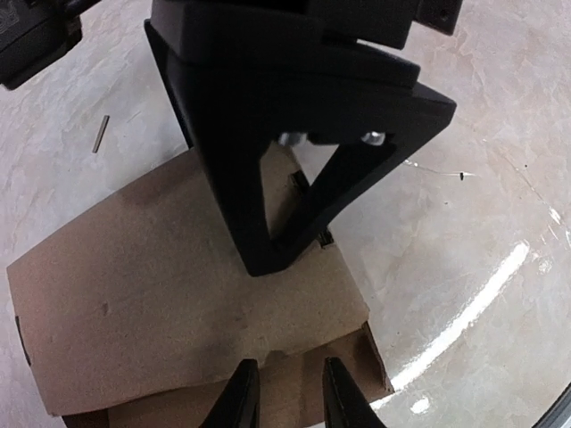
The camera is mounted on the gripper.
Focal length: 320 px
1. How far does the arm still need to advance before the fingertips are even with the small thin stick at (105,118)? Use centimetres. No need to be exact.
That'd be 15 centimeters.
2. Under 4 centimeters from my fingertips to the box at (139,303)?
no
3. Sideways and up-down adjustment to point the claw at the small thin stick at (105,118)? Use centimetres. No need to be exact.
About 14 centimeters to the left and 6 centimeters up.
